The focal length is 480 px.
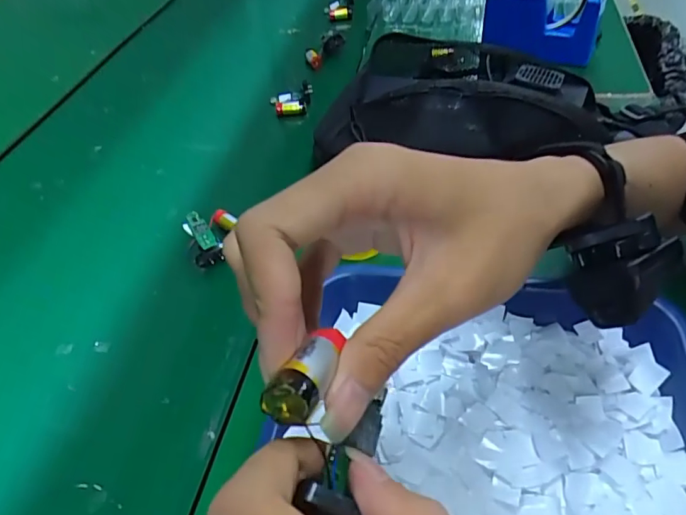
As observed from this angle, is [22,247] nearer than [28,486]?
No

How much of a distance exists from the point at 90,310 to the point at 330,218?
1.131ft

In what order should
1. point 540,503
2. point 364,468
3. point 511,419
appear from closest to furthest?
point 364,468 < point 540,503 < point 511,419

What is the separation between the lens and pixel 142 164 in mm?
541

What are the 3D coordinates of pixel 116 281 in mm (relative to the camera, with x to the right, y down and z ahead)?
(-208, 22, 435)

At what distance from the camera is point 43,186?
530mm

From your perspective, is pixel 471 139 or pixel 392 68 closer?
pixel 471 139

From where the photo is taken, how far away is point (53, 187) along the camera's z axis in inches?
20.76

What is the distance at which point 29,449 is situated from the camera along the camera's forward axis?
330 millimetres

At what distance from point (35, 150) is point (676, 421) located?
668mm

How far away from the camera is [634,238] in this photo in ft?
0.71

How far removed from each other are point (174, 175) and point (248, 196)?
0.299 ft

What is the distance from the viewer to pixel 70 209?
506 millimetres

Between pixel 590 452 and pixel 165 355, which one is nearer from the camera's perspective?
pixel 590 452

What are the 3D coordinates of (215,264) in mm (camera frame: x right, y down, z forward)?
(-113, 6, 423)

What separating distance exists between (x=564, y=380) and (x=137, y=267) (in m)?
0.36

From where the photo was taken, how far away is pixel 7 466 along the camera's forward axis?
0.32 meters

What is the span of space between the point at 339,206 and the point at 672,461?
9.65 inches

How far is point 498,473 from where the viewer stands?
0.856ft

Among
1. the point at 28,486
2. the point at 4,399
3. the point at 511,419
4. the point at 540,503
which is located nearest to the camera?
the point at 540,503

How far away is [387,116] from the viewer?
46.6 centimetres

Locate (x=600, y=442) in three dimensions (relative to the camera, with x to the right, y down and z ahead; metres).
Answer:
(0.145, 0.104, 0.272)

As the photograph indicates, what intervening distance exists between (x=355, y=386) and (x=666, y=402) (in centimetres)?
23.3
